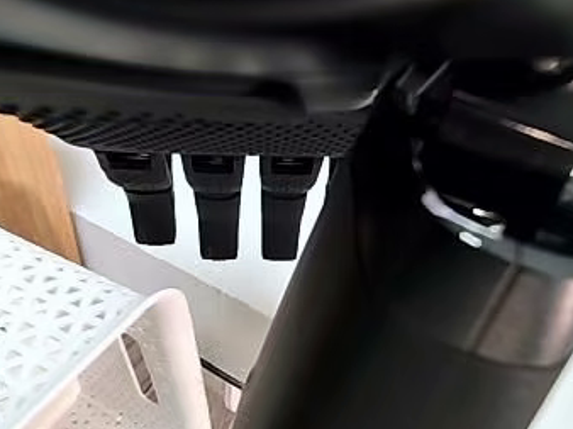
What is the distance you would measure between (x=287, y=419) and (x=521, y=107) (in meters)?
0.042

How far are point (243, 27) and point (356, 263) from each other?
25 mm

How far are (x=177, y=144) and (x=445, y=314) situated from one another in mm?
59

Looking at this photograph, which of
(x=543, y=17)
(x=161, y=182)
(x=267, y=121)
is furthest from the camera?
(x=161, y=182)

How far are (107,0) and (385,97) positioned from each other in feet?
0.096

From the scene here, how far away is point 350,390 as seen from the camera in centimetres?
5.3

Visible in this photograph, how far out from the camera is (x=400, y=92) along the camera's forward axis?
0.056 meters

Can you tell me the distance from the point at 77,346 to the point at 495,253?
9.13 inches

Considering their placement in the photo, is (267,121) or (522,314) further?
(267,121)

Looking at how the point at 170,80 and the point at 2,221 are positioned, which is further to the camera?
the point at 2,221

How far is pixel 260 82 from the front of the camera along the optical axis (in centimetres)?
5.4

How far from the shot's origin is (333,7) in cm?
4.7

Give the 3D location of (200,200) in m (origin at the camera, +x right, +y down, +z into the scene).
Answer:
(-0.027, -0.004, 0.161)

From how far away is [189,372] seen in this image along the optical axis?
362 millimetres

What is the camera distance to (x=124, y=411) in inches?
16.67

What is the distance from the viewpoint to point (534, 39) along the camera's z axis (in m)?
0.050

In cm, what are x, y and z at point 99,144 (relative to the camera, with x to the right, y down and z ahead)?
(-3.4, -1.2, 9.3)

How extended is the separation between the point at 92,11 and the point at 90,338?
22.1 cm

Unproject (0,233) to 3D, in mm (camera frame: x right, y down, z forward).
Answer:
(-161, 11, 286)

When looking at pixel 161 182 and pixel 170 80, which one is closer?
pixel 170 80

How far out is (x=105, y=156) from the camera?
127 mm

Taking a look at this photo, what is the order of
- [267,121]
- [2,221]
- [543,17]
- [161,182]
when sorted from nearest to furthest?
[543,17] → [267,121] → [161,182] → [2,221]

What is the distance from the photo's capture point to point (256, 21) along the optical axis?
4.9 centimetres
